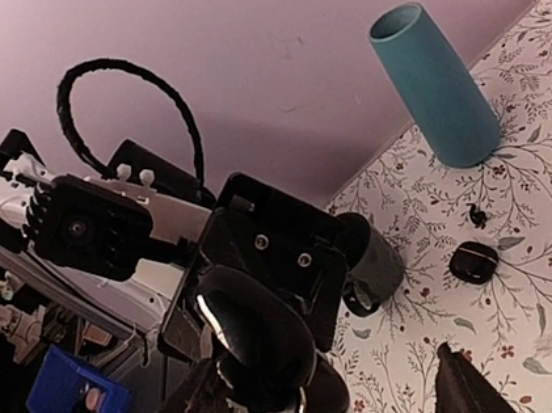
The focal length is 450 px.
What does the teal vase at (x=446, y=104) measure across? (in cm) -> 8.5 cm
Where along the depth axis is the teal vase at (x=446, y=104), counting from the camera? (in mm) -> 505 mm
